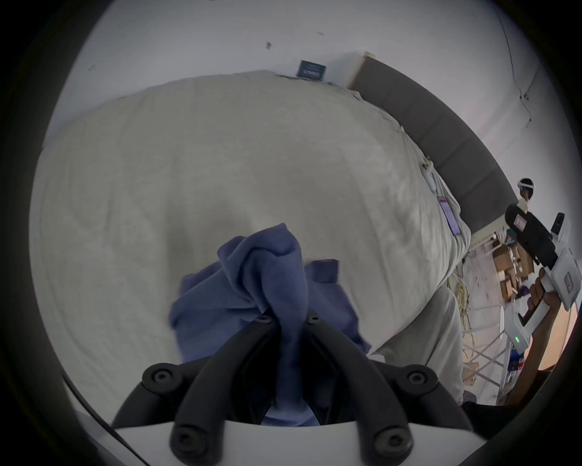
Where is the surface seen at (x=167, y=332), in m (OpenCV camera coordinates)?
(-0.162, 0.128, 0.161)

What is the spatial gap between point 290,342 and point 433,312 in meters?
0.440

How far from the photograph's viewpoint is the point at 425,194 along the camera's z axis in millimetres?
472

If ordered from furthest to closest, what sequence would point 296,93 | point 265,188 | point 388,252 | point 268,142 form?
1. point 296,93
2. point 268,142
3. point 388,252
4. point 265,188

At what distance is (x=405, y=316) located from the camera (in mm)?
277

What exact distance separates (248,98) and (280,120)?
170 mm

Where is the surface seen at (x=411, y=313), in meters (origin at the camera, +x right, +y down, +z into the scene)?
(0.258, 0.173, 0.284)

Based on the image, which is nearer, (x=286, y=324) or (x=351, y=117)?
(x=286, y=324)

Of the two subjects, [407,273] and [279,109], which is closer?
[407,273]

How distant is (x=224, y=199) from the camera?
0.862ft

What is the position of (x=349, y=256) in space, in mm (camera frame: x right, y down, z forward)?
(100, 40, 288)

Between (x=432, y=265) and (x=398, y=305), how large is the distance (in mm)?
187

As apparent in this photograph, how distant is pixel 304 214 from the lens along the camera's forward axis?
29.6 cm

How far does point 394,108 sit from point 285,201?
0.859m

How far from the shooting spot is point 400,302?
0.282 m

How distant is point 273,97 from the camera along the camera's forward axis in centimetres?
47.2

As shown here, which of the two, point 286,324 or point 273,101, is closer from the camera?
point 286,324

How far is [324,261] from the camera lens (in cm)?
26.7

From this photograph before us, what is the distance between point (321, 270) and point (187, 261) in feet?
0.646

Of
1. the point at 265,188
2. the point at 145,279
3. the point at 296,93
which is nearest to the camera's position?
the point at 145,279

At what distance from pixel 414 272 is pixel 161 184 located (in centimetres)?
54.6

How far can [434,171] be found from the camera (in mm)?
529

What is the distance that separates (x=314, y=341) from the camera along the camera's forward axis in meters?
0.073
